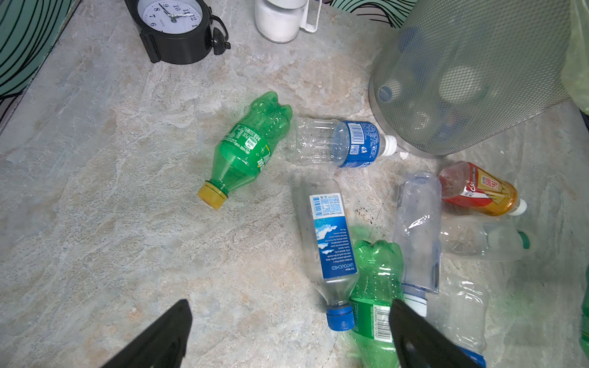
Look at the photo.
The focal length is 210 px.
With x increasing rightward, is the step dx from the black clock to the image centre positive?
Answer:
yes
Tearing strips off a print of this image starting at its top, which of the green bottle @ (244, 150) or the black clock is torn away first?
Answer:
the black clock
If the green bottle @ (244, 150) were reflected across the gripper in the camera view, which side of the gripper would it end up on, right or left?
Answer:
right
